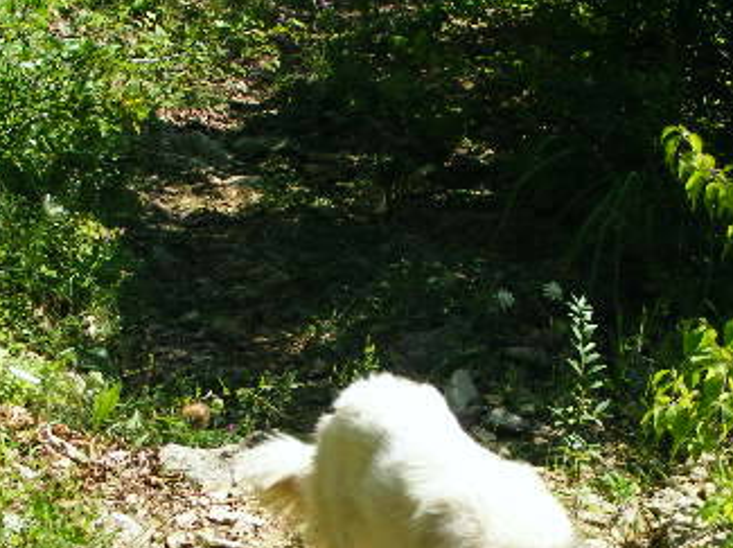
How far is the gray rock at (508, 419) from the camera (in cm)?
696.1
